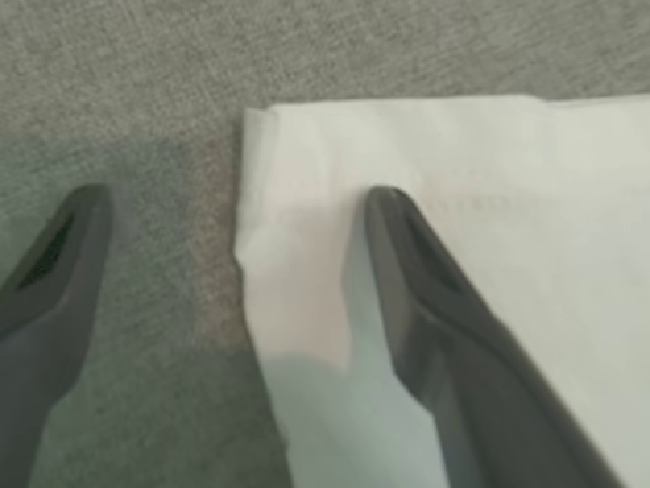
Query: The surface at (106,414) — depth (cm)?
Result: 10.0 cm
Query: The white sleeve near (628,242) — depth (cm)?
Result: 12.6 cm
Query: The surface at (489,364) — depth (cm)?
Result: 8.2 cm
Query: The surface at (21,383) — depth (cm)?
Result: 7.0 cm
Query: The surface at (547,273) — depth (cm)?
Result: 12.1 cm
